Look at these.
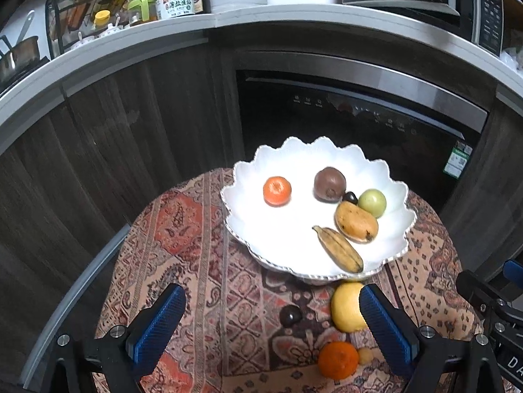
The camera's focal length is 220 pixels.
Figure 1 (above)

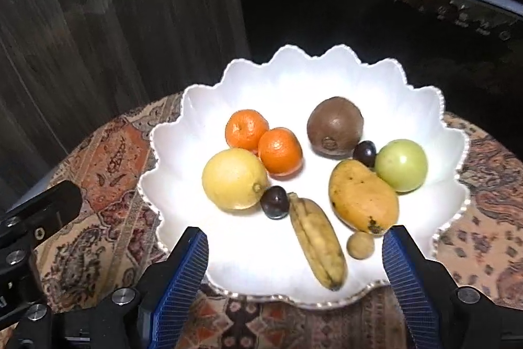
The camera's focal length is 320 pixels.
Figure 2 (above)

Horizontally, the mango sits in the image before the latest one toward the right.
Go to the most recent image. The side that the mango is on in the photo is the right.
